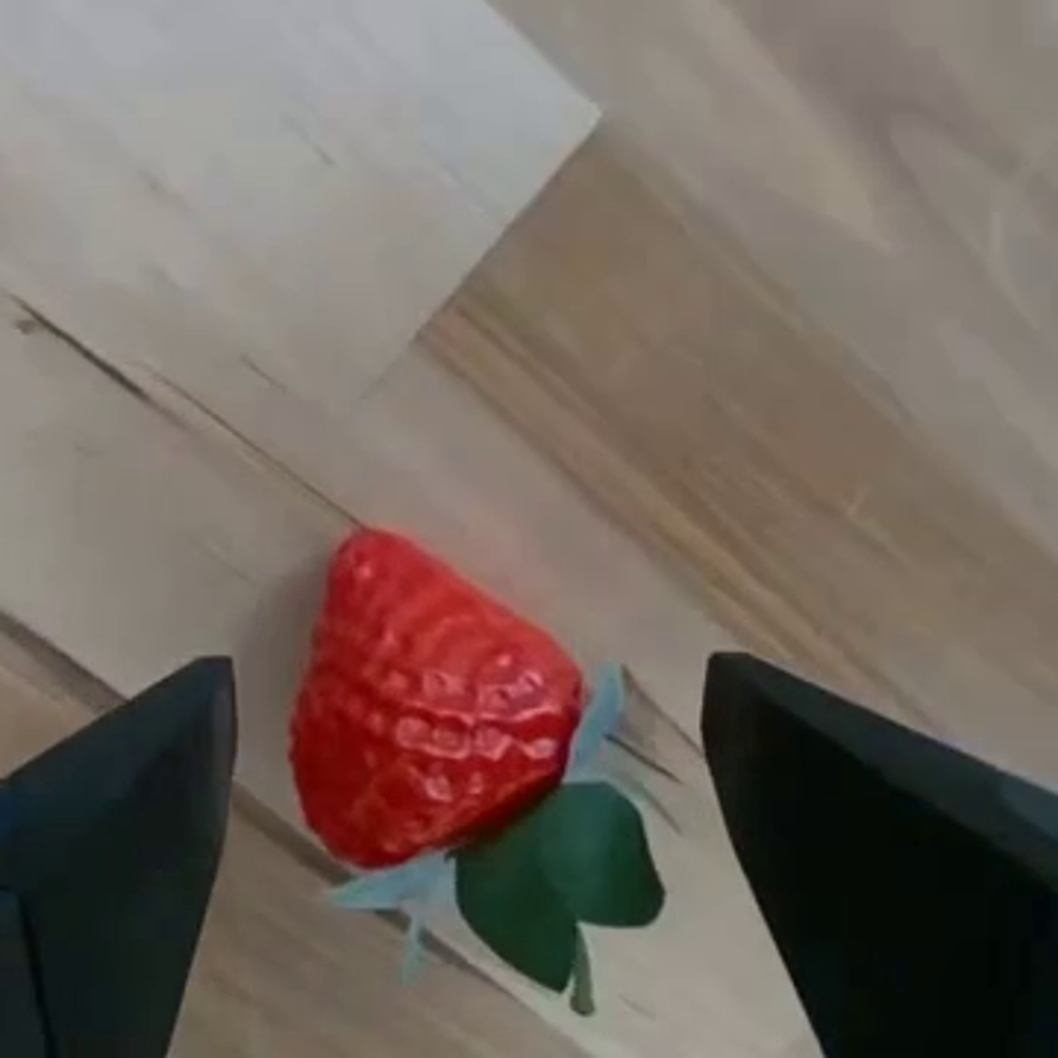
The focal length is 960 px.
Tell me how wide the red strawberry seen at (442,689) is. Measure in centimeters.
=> 2.7 centimeters.
